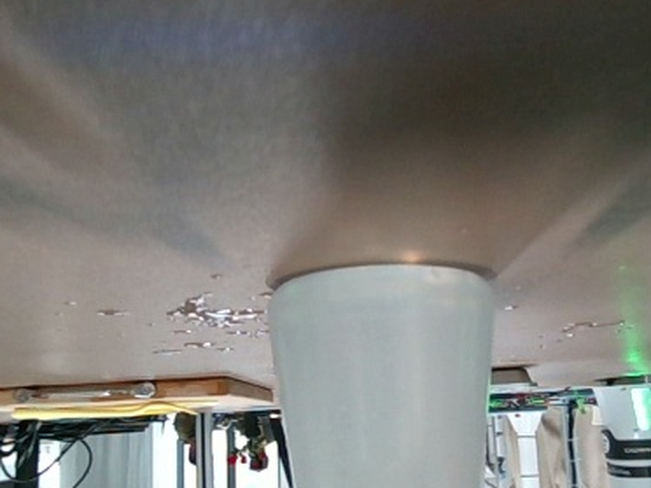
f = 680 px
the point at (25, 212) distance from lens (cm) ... 13
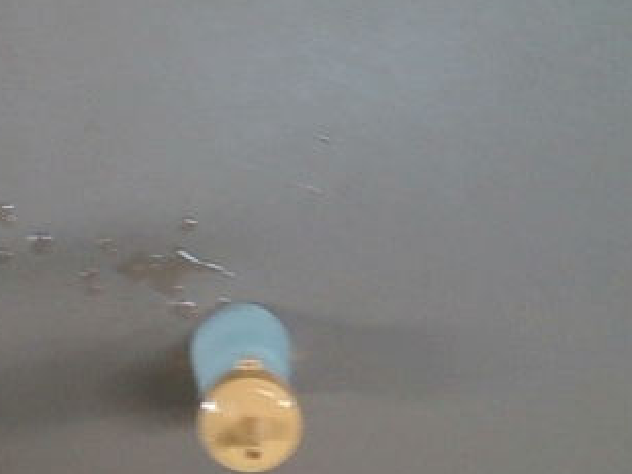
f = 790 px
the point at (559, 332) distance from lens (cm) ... 60
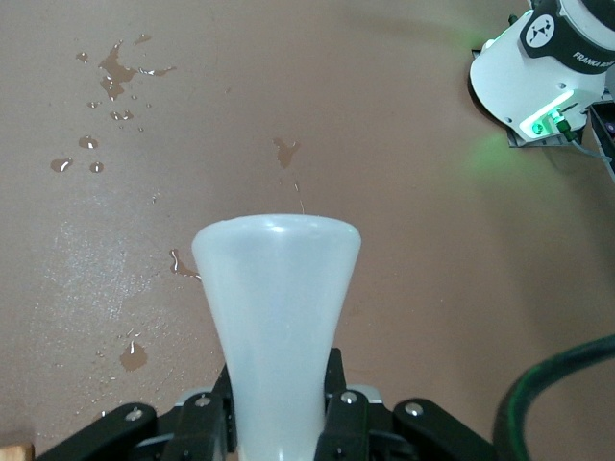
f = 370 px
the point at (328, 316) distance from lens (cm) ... 13
